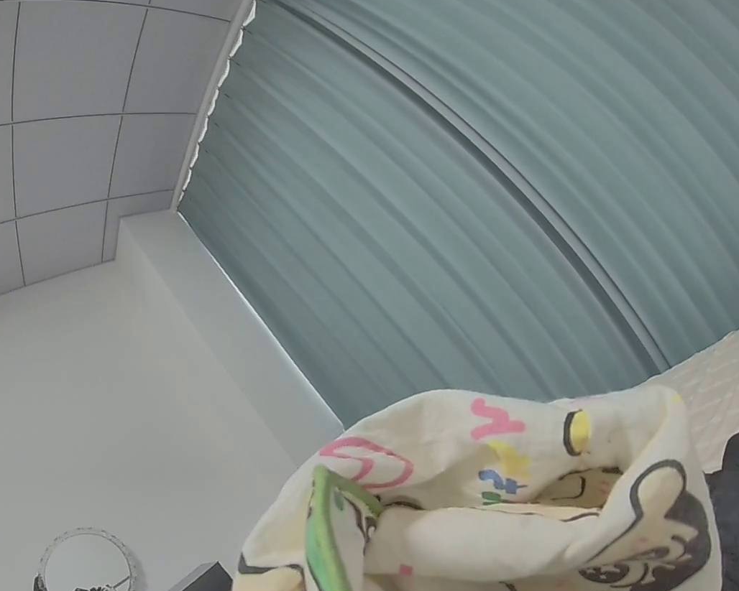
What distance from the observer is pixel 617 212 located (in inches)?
48.96

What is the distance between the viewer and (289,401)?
2103mm

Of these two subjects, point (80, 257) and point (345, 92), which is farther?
point (80, 257)

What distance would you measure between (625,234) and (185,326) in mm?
2235

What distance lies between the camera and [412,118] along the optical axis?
5.105 feet

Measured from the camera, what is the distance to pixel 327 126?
1783 millimetres

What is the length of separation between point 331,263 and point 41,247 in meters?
1.85

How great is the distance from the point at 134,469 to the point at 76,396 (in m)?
0.57

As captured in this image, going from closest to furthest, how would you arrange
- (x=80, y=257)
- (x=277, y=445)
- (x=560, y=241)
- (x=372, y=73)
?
1. (x=560, y=241)
2. (x=372, y=73)
3. (x=277, y=445)
4. (x=80, y=257)

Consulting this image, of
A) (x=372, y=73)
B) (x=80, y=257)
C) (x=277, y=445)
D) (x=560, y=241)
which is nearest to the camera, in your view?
(x=560, y=241)

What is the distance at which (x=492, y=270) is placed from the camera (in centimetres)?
155.1

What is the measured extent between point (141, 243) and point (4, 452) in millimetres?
1549

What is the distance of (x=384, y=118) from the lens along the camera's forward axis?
1623 millimetres

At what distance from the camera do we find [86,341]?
191.1cm

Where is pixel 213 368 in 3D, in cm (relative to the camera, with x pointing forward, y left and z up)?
(202.5, 90.9, -40.5)

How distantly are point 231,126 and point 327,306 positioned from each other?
4.073 feet

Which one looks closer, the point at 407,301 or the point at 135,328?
the point at 407,301

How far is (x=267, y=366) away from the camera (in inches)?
85.56

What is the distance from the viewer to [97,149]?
1.76 meters

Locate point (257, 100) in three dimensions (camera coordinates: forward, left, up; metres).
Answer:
(1.957, 0.574, 1.110)

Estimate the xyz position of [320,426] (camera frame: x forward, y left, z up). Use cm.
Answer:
(211.6, 28.4, -77.5)

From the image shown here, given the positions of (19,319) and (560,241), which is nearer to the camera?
(560,241)

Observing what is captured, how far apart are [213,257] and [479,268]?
5.935ft
